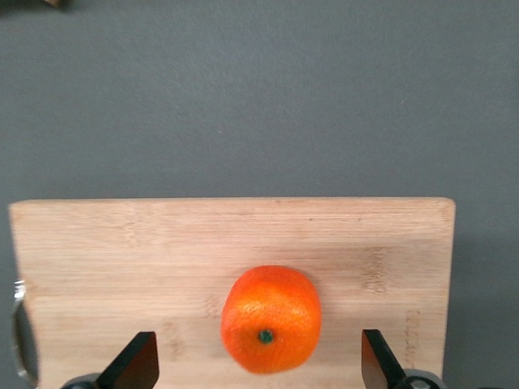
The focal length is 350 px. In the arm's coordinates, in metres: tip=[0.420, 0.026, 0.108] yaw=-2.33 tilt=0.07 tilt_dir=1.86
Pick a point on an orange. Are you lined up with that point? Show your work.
Orange: pixel (270, 318)
Where the gripper would land: (268, 311)
Error right in the picture ~ 0.001 m
Error up in the picture ~ -0.004 m
Picture right, in the arm's axes = (cos(yaw), sin(yaw)) = (cos(-2.33), sin(-2.33)) = (-0.688, -0.725)
Picture up, in the arm's axes = (-sin(yaw), cos(yaw)) = (0.725, -0.688)
Move = error right * picture right + error up * picture up = 0.001 * (-0.688, -0.725) + (-0.004) * (0.725, -0.688) = (-0.004, 0.002) m
Goal = tip + move = (0.420, 0.026) + (-0.004, 0.002) = (0.416, 0.028) m
Length of the move = sqrt((-0.004)**2 + 0.002**2) = 0.004 m
Lined up (within 0.02 m)? 0.004 < 0.02, so yes
